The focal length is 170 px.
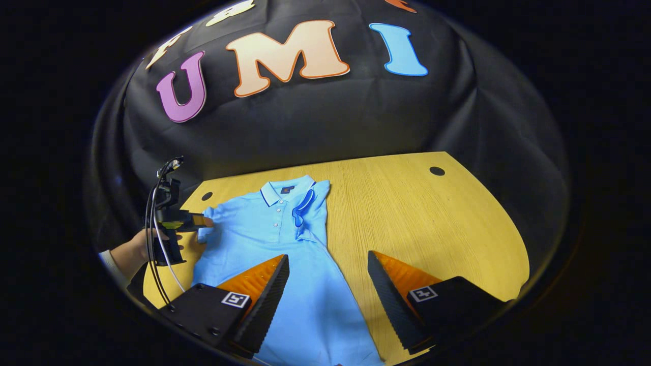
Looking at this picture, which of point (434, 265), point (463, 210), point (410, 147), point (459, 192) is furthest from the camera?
point (410, 147)

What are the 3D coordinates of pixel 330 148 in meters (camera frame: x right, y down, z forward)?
(0.015, -0.154, 0.557)

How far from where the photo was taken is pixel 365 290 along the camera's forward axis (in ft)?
0.676

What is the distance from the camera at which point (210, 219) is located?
339 millimetres

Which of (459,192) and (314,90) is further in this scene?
(314,90)

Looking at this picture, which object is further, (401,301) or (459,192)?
(459,192)

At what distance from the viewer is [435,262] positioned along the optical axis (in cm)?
21.4

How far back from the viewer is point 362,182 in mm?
457

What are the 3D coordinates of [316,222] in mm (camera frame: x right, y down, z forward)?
(-21, 87, 348)

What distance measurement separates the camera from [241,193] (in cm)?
50.1

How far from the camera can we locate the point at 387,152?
22.62 inches

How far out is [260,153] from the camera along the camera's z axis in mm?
551

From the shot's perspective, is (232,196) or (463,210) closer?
(463,210)

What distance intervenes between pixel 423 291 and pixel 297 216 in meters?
0.304

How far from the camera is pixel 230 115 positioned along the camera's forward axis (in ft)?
1.412

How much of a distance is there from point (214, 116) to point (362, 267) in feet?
2.116

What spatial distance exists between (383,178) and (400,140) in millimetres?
214

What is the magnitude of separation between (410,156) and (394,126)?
0.140 metres

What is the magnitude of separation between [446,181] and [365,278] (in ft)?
1.297

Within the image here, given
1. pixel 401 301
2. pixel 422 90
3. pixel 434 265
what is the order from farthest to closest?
pixel 422 90, pixel 434 265, pixel 401 301

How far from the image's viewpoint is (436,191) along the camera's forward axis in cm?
37.2

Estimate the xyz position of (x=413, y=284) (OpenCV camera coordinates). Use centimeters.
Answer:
(5.8, 7.3, 7.8)

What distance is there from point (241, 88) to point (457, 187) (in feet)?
2.425
